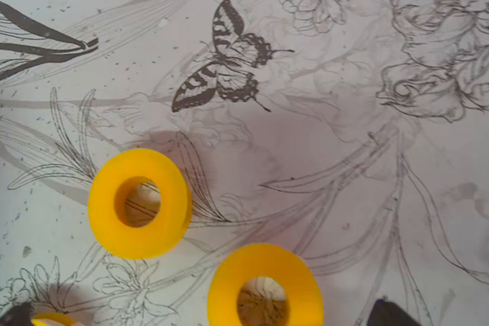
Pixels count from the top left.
Q1. Panning which way, left or right, would bring the tape through the centre of the view before it exits?
A1. Left

Q2. I want a half-size crop that excludes the tape. Which half do I discard, left or right?
A2. Left

